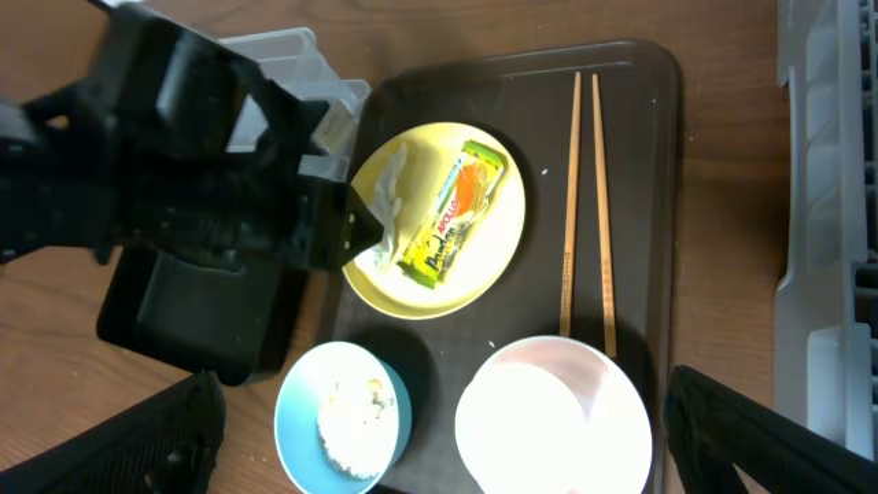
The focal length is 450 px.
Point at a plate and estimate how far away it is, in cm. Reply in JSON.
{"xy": [391, 292], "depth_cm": 41.2}
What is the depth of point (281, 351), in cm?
43.9
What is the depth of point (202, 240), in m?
0.273
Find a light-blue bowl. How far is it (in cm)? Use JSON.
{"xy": [336, 361], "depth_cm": 38.9}
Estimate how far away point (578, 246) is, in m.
0.354
